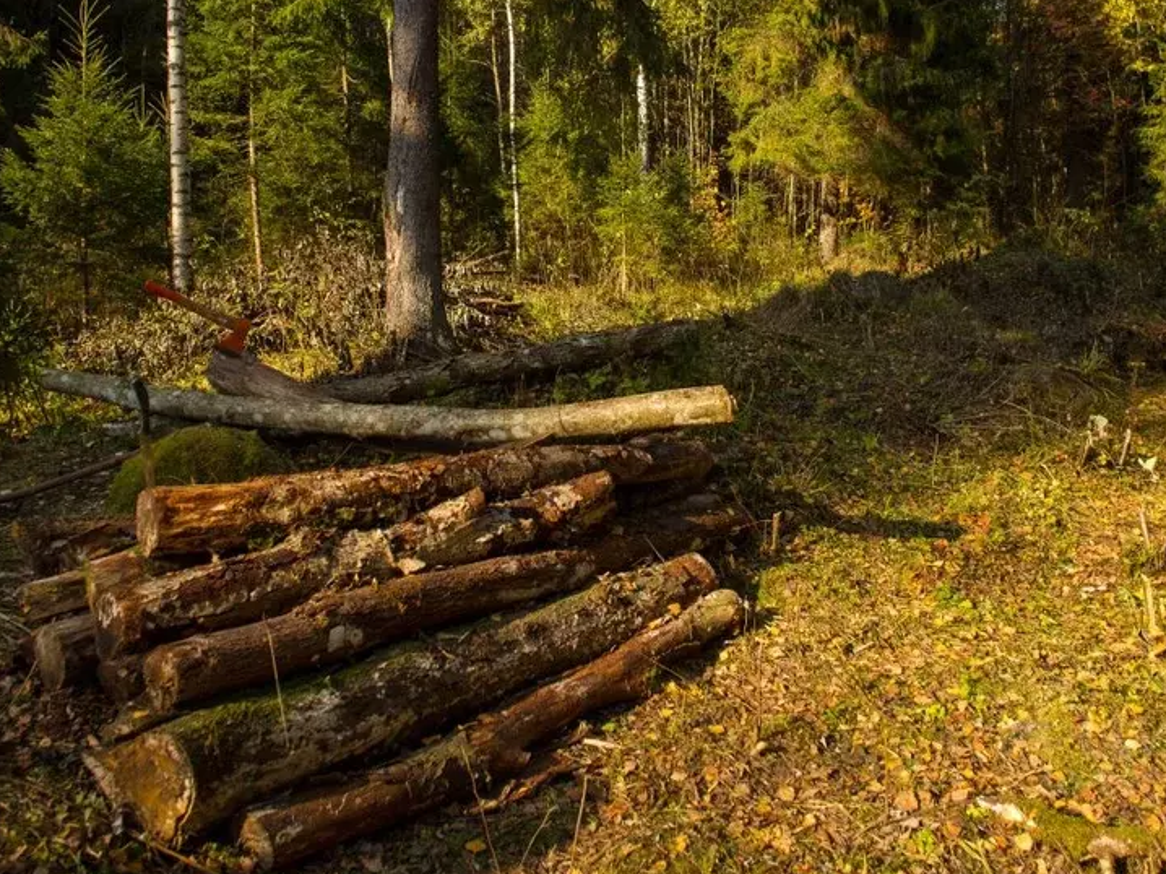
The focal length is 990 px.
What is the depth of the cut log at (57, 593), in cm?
473.0
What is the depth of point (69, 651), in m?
4.44
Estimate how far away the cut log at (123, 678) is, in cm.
416.4
